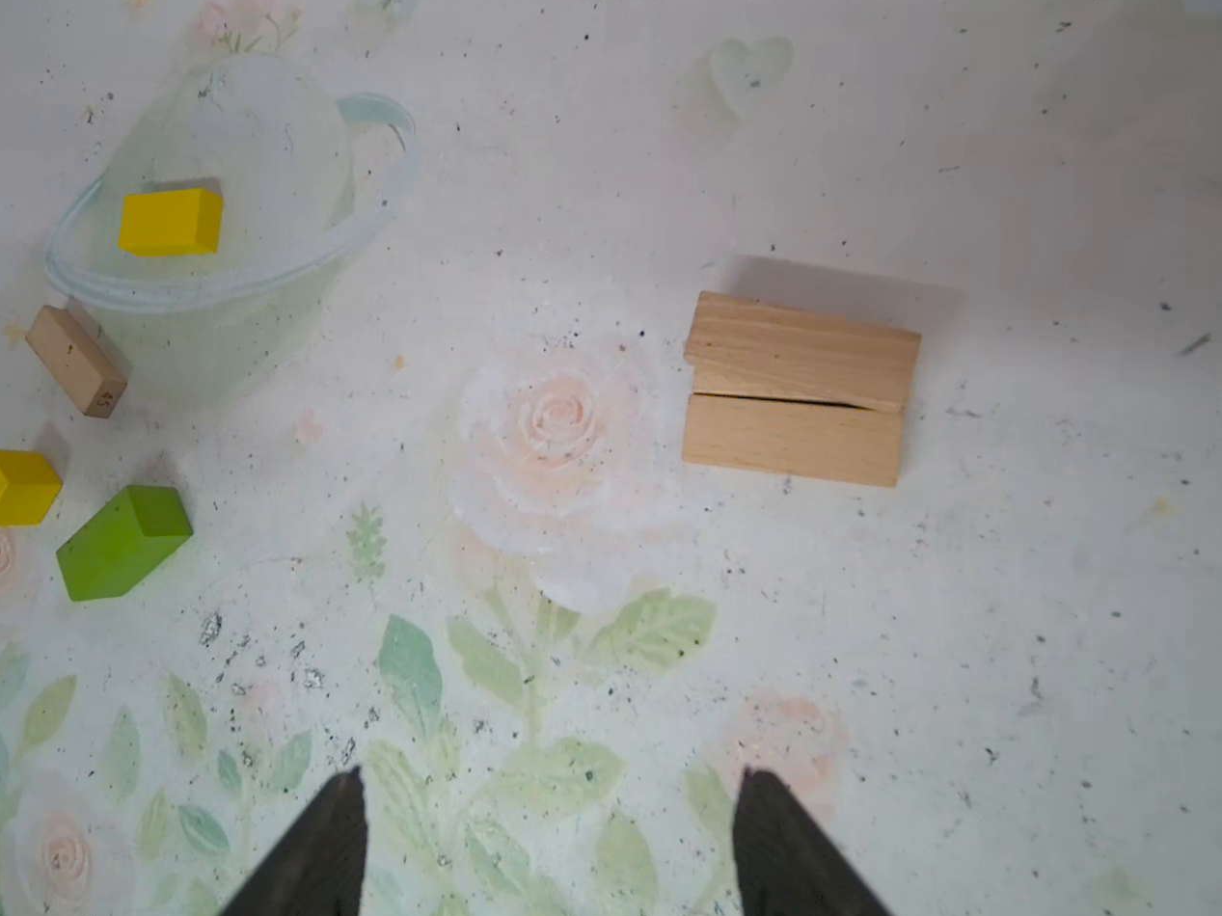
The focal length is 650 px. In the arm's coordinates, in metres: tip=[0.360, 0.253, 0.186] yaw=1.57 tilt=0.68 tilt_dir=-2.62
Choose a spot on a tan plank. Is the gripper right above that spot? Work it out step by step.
Tan plank: pixel (802, 439)
Going straight down, the gripper lands at: (708, 620)
Gap right in the picture ≈ 0.038 m
Gap up in the picture ≈ 0.064 m
Picture right, in the arm's axes = (cos(yaw), sin(yaw)) = (cos(1.57), sin(1.57)) = (0.001, 1.000)
Picture up, in the arm's axes = (-sin(yaw), cos(yaw)) = (-1.000, 0.001)
Move = gap right · picture right + gap up · picture up = 0.038 · (0.001, 1.000) + 0.064 · (-1.000, 0.001) = (-0.064, 0.038) m
Target = tip + move = (0.360, 0.253) + (-0.064, 0.038) = (0.296, 0.291) m
Distance to move = √((-0.064)² + 0.038²) = 0.074 m
Lined up (within 0.02 m)? 0.074 ≥ 0.02, so no
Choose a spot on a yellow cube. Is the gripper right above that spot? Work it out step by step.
Yellow cube: pixel (12, 491)
Going straight down, the gripper lands at: (708, 620)
Gap right in the picture ≈ -0.383 m
Gap up in the picture ≈ 0.053 m
Picture right, in the arm's axes = (cos(yaw), sin(yaw)) = (cos(1.57), sin(1.57)) = (0.001, 1.000)
Picture up, in the arm's axes = (-sin(yaw), cos(yaw)) = (-1.000, 0.001)
Move = gap right · picture right + gap up · picture up = -0.383 · (0.001, 1.000) + 0.053 · (-1.000, 0.001) = (-0.053, -0.383) m
Target = tip + move = (0.360, 0.253) + (-0.053, -0.383) = (0.307, -0.130) m
Distance to move = √((-0.053)² + (-0.383)²) = 0.387 m
Lined up (within 0.02 m)? 0.387 ≥ 0.02, so no
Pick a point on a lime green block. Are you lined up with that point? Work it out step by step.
Lime green block: pixel (134, 531)
Going straight down, the gripper lands at: (708, 620)
Gap right in the picture ≈ -0.280 m
Gap up in the picture ≈ 0.032 m
Picture right, in the arm's axes = (cos(yaw), sin(yaw)) = (cos(1.57), sin(1.57)) = (0.001, 1.000)
Picture up, in the arm's axes = (-sin(yaw), cos(yaw)) = (-1.000, 0.001)
Move = gap right · picture right + gap up · picture up = -0.280 · (0.001, 1.000) + 0.032 · (-1.000, 0.001) = (-0.032, -0.280) m
Target = tip + move = (0.360, 0.253) + (-0.032, -0.280) = (0.328, -0.027) m
Distance to move = √((-0.032)² + (-0.280)²) = 0.282 m
Lined up (within 0.02 m)? 0.282 ≥ 0.02, so no
